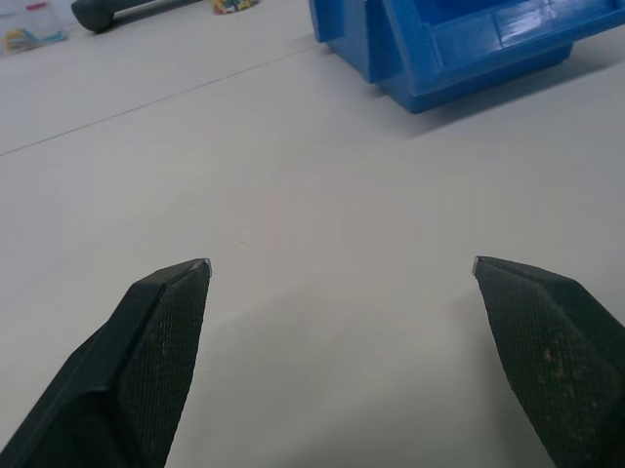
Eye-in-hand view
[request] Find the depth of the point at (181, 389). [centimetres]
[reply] 7.7 centimetres
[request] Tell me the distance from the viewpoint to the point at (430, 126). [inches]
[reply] 8.5 inches
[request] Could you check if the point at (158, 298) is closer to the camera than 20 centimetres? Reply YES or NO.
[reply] YES
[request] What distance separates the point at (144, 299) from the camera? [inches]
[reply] 2.8 inches
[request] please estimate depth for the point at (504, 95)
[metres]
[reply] 0.223 metres
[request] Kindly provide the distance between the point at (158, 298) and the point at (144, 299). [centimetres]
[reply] 0.3 centimetres
